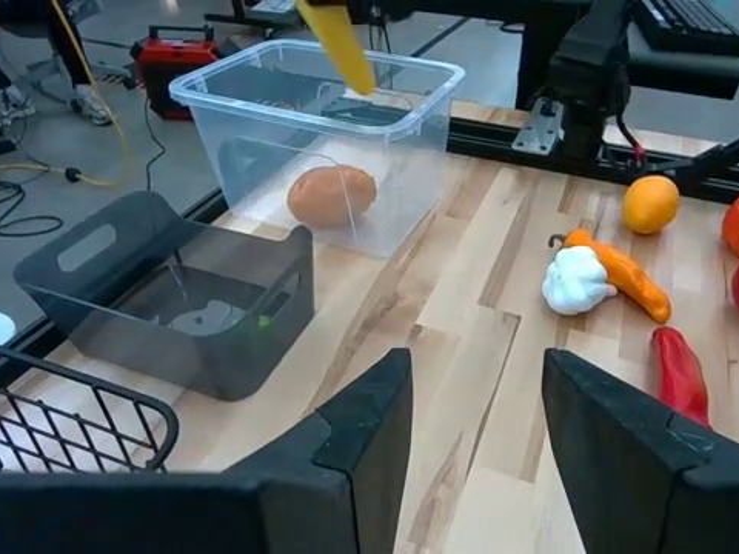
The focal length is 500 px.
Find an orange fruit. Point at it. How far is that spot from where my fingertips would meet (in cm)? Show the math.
Where the fingertips would meet: at (480, 368), depth ≈ 11.0 cm
Orange fruit: at (650, 203), depth ≈ 52.9 cm
Ahead = object depth - fingertip depth = 52.9 - 11.0 = 41.9 cm
Right of the fingertips ≈ 22.0 cm
Down from the fingertips ≈ -10.2 cm
Distance = √(ahead² + right² + down²) = √(41.9² + 22.0² + (-10.2)²) = 48.4 cm
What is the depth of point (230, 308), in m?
0.456
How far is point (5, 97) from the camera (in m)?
2.737
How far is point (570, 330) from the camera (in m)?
0.443
